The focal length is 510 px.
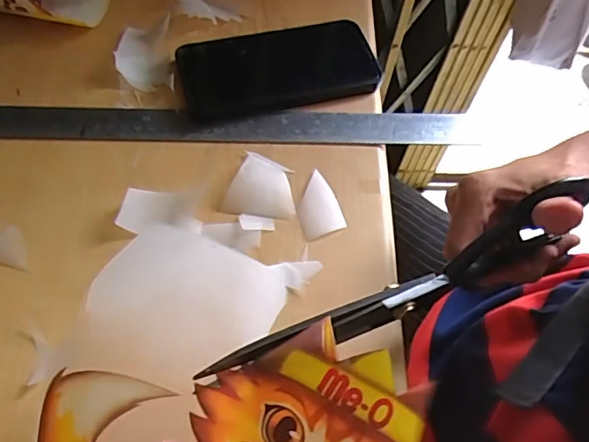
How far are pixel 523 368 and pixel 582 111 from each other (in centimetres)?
137.4

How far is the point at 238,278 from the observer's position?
246 mm

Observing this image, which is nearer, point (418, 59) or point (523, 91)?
point (418, 59)

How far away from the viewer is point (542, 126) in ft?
4.88

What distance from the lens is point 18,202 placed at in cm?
34.0

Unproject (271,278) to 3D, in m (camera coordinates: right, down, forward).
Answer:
(-0.011, 0.028, 0.250)

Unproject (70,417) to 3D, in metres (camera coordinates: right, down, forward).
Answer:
(-0.097, 0.085, 0.219)

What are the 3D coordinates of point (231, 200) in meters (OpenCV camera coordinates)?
(-0.043, -0.014, 0.350)

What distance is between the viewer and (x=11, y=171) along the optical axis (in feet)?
1.16

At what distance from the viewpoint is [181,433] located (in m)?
0.23

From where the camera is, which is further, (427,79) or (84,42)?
(427,79)

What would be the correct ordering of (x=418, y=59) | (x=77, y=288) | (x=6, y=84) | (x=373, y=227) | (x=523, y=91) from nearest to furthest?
(x=77, y=288) → (x=373, y=227) → (x=6, y=84) → (x=418, y=59) → (x=523, y=91)

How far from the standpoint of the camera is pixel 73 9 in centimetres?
43.5

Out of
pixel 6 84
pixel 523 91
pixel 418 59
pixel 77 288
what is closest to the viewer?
pixel 77 288

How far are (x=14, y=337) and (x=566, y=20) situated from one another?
0.69m

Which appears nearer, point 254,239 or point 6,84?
point 254,239

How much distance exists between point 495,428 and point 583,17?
55.7 centimetres

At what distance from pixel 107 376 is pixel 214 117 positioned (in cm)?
22.1

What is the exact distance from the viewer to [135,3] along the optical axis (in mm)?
439

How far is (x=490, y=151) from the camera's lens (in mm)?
1510

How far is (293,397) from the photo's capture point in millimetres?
231

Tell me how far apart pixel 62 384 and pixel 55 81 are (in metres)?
0.26

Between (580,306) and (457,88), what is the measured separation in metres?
0.69
